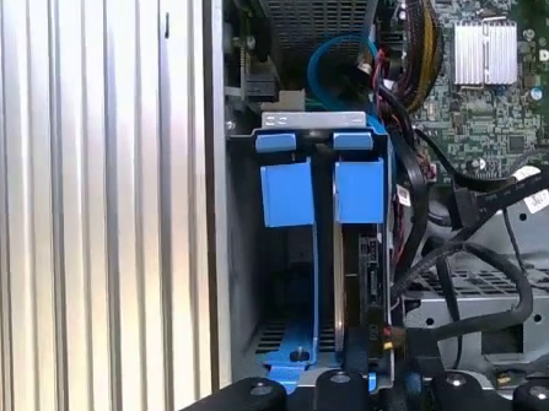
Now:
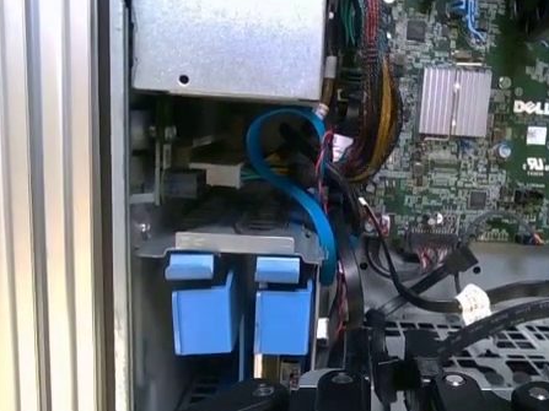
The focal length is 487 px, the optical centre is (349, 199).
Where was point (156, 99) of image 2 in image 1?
[239, 13]
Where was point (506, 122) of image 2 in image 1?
[534, 70]
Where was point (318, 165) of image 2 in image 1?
[375, 79]
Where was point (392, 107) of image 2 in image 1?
[433, 35]
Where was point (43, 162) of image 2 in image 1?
[118, 140]
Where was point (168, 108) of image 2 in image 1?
[249, 22]
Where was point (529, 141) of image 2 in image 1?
out of view
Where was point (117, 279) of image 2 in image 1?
[218, 142]
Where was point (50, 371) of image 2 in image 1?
[123, 341]
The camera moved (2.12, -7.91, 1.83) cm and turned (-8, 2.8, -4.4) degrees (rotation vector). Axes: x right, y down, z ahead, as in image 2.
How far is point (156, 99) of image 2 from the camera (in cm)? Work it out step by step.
Match in image 1: (239, 13)
Lens distortion: small
With the camera's turn undone = (239, 13) rotated by (8, -2.8, 4.4) degrees = (224, -83)
Shift in y = -83 - 99 = -182 px
Pixels from centre = -83 - 199 = -282 px
Depth = (focal length × move down - pixels from centre × move ahead) / shift = (487 × (-7.91) - (-282) × 1.83) / (-182) = (-3852.17 - (-516.06)) / (-182) = -3336.11 / (-182) = 18.3 cm
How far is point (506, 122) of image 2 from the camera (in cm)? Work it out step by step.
Match in image 1: (534, 70)
Lens distortion: small
With the camera's turn undone = (534, 70) rotated by (8, -2.8, 4.4) degrees = (527, 12)
Shift in y = 12 - 122 = -110 px
Pixels from centre = 12 - 199 = -187 px
Depth = (focal length × move down - pixels from centre × move ahead) / shift = (487 × (-7.91) - (-187) × 1.83) / (-110) = (-3852.17 - (-342.21)) / (-110) = -3509.96 / (-110) = 31.9 cm
